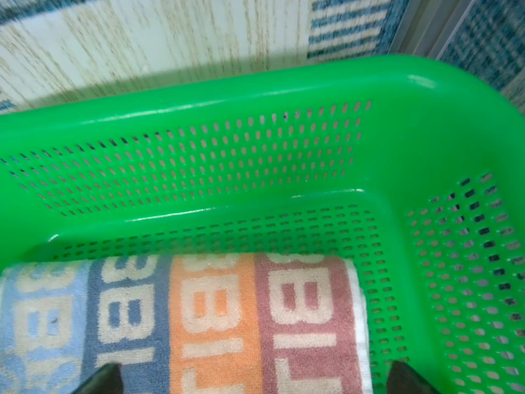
If air were blown at the green basket @ [163, 122] from the outside inward toward the photo's middle, which way would the green basket @ [163, 122] be pushed, left or right?
Answer: Right.
Suppose a robot must pull the green basket @ [163, 122], not push it, so it ends up further off-centre in the image. Which side of the green basket @ [163, 122] should the gripper hold, left or right?
Answer: Left.
